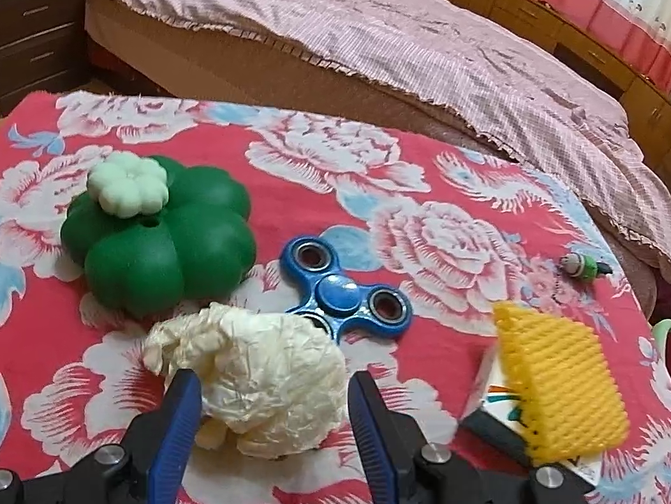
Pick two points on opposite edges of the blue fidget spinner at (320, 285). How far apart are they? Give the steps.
Physical span: about 6.8 cm
Edges: (280, 258), (395, 337)
Apparent span = sqrt((395 - 280)^2 + (337 - 258)^2) = 140 px
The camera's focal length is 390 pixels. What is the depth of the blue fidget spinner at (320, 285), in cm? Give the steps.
Distance from the camera = focal length * physical span / apparent span = 390 * 6.8 / 140 = 18.9 cm
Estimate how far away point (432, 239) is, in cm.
23.5
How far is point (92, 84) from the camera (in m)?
1.275
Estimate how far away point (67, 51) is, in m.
1.130
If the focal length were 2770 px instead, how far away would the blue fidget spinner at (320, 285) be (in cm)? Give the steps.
Distance from the camera = focal length * physical span / apparent span = 2770 * 6.8 / 140 = 134.5 cm
